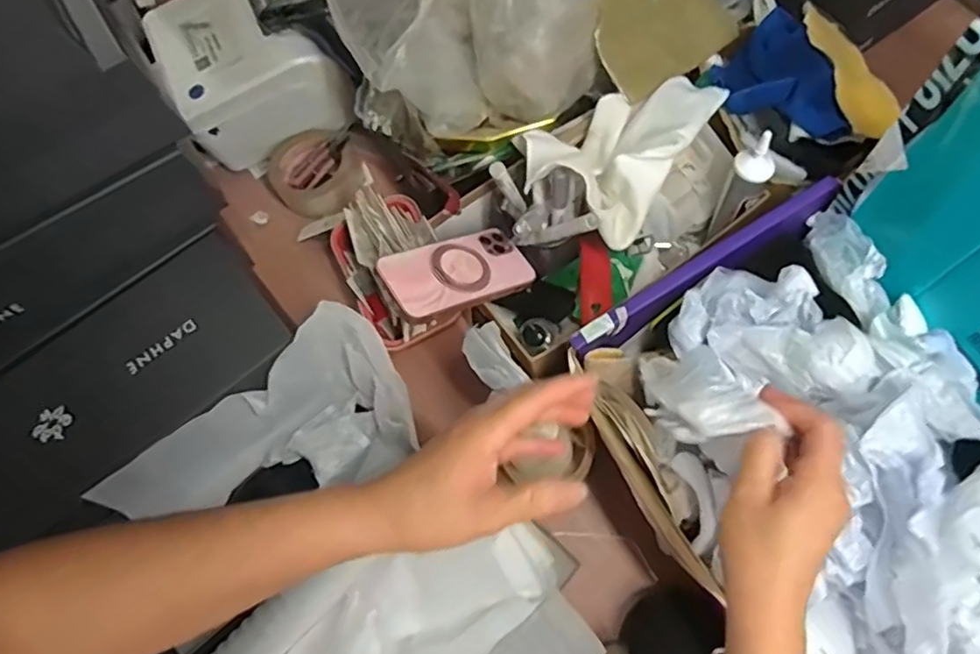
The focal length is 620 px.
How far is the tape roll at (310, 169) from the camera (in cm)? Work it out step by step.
Edge pixels: (266, 174), (364, 174)
Real span across the line of sight ≈ 11.8 cm
Span in the image = 364 - 266 = 98 px
Depth = focal length · real span / span in the image = 620 · 11.8 / 98 = 74.7 cm
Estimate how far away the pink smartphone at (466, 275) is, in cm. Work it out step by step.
Edge pixels: (388, 294), (524, 256)
Real span across the line of sight ≈ 13.2 cm
Span in the image = √((524 - 388)² + (294 - 256)²) = 141 px
Depth = focal length · real span / span in the image = 620 · 13.2 / 141 = 58.0 cm
